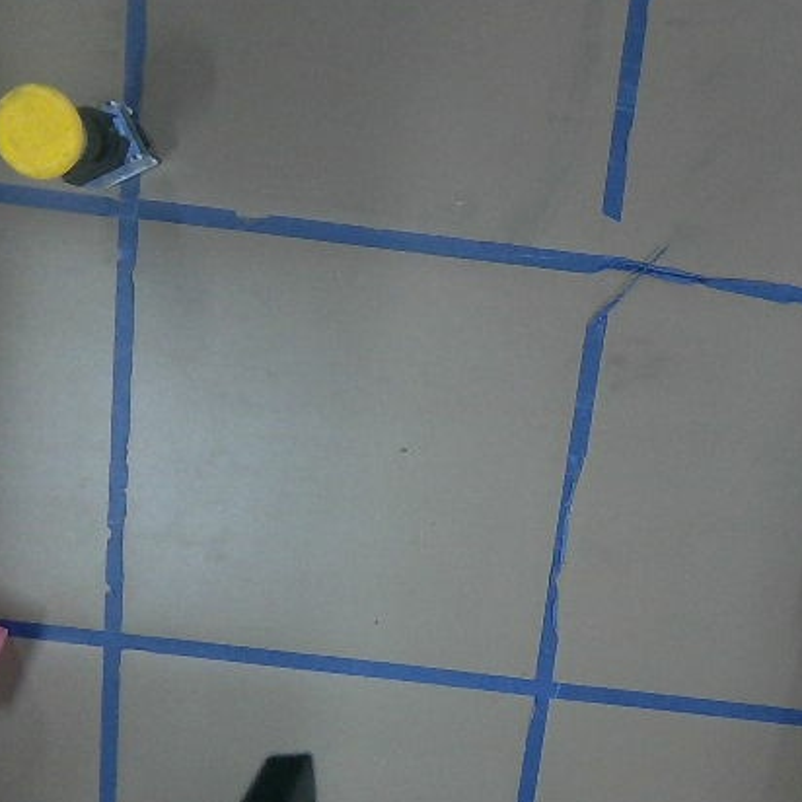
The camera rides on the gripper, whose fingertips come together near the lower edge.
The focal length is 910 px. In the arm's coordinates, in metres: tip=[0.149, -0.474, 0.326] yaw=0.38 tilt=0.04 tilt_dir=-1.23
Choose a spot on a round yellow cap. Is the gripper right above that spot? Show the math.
Round yellow cap: pixel (36, 125)
Spot straight below the gripper: (542, 459)
Gap right in the picture ≈ -0.210 m
Gap up in the picture ≈ 0.161 m
Picture right, in the arm's axes = (cos(yaw), sin(yaw)) = (cos(0.38), sin(0.38)) = (0.929, 0.371)
Picture up, in the arm's axes = (-sin(yaw), cos(yaw)) = (-0.371, 0.929)
Move = gap right × picture right + gap up × picture up = -0.210 × (0.929, 0.371) + 0.161 × (-0.371, 0.929) = (-0.255, 0.072) m
New position = tip + move = (0.149, -0.474) + (-0.255, 0.072) = (-0.106, -0.402) m
Distance to move = √((-0.255)² + 0.072²) = 0.265 m
Lined up (within 0.02 m)? 0.265 ≥ 0.02, so no
